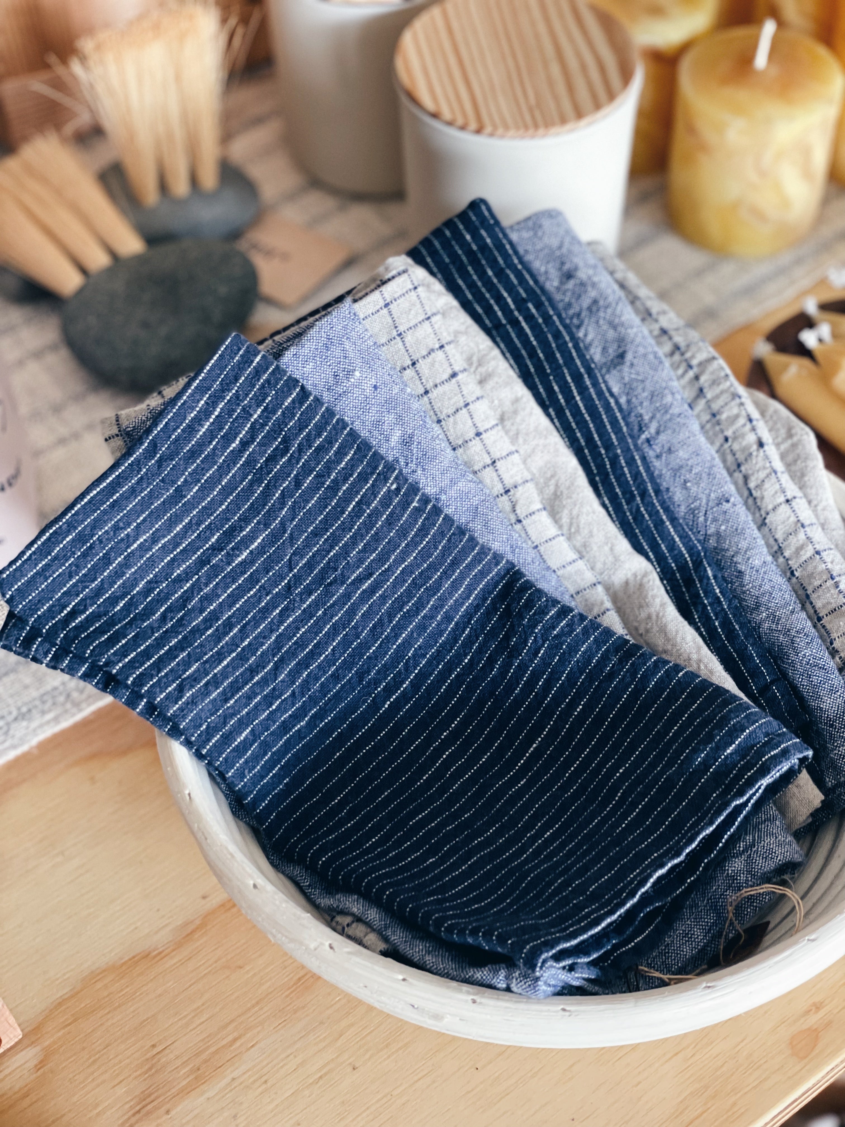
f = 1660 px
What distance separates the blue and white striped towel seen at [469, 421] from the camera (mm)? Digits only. 605
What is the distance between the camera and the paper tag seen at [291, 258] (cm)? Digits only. 87.5
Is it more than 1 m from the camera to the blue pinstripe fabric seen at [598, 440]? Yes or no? No.
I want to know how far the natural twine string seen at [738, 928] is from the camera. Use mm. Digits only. 545
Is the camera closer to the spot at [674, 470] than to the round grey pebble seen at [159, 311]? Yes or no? Yes.
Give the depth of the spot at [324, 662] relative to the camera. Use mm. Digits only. 564
